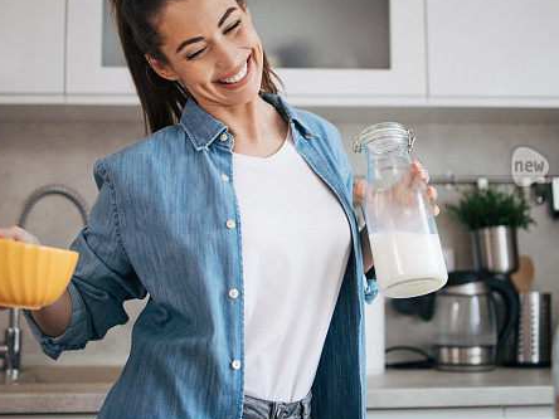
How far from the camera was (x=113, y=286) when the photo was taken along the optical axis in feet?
4.03

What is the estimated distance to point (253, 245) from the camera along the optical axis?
1.19 metres

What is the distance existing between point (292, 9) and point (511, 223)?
2.95ft

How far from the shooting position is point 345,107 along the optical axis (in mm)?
2169

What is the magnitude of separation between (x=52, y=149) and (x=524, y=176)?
4.90 ft

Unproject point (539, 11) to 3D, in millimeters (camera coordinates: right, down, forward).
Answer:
(728, -553, 2149)

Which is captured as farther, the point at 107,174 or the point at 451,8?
the point at 451,8

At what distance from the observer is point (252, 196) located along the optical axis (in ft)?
4.01

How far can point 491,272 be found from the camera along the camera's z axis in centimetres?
231

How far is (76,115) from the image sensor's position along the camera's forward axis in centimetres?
229

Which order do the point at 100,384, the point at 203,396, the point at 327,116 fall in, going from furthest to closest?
the point at 327,116 → the point at 100,384 → the point at 203,396

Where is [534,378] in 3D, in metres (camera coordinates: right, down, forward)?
(0.65, 0.43, 1.99)

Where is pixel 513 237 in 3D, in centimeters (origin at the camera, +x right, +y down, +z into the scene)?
(69, 8, 231)

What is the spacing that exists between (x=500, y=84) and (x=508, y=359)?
2.55 feet

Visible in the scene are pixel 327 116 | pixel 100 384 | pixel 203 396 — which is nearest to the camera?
pixel 203 396

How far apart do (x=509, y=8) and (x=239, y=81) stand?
4.00ft

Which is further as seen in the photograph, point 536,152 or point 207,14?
point 536,152

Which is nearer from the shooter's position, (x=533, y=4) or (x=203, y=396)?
(x=203, y=396)

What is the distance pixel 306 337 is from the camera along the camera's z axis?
118 centimetres

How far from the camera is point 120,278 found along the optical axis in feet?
4.02

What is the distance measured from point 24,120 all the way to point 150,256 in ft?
4.60

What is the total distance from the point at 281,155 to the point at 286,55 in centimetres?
91

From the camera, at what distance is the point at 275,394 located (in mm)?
1159
